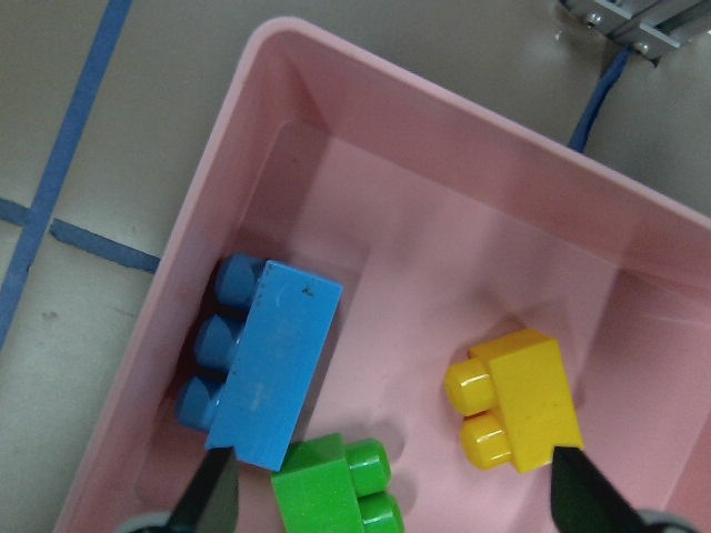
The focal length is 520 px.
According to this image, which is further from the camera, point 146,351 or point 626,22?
point 626,22

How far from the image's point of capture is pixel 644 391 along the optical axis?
1.009ft

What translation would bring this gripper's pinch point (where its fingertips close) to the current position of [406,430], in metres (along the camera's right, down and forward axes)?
(0.014, 0.034, 0.130)

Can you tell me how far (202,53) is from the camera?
0.851 feet

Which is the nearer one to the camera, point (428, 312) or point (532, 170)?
point (532, 170)

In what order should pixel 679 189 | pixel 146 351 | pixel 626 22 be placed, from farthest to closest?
pixel 679 189, pixel 626 22, pixel 146 351

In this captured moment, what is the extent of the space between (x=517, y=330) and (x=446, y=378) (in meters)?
0.05

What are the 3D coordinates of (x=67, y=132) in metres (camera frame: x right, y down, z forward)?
(-0.144, -0.068, 0.255)

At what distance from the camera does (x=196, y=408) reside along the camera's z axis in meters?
0.24

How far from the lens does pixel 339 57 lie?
0.17 metres

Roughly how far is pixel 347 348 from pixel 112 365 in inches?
4.83

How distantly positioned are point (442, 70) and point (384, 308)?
0.13 meters

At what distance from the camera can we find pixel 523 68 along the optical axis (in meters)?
0.28

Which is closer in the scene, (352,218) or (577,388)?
(352,218)

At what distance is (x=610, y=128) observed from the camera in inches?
11.46

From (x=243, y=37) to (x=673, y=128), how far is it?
24.5cm

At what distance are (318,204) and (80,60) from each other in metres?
0.14

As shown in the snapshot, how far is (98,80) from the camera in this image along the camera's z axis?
0.835ft

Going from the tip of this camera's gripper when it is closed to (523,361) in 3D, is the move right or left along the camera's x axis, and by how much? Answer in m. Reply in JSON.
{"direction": "right", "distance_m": 0.071}

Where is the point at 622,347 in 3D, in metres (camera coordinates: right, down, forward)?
(0.155, 0.046, 0.303)

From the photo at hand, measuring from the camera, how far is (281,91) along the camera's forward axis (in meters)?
0.21

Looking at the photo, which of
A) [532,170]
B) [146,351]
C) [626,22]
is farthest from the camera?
[626,22]

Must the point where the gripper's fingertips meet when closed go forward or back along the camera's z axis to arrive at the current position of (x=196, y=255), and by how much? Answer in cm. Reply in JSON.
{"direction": "forward", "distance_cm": 3.8}

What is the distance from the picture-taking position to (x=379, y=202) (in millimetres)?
275

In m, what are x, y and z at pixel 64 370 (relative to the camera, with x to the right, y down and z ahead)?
(-0.151, 0.053, 0.266)

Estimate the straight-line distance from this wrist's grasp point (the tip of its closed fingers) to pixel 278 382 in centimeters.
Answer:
9.8

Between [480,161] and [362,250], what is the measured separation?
0.08 m
